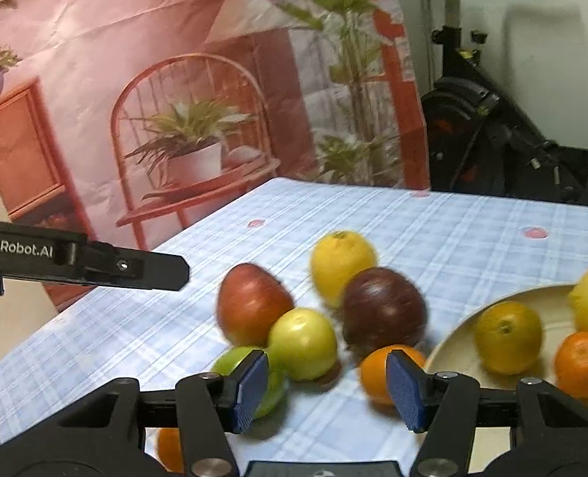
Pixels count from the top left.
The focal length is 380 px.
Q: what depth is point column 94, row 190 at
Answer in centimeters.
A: 83.5
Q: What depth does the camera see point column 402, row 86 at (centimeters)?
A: 107.2
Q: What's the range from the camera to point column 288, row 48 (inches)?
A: 35.9
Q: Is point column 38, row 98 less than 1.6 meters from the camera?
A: Yep.
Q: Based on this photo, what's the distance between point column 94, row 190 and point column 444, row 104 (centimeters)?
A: 103.9
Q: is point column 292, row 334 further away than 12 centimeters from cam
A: Yep.
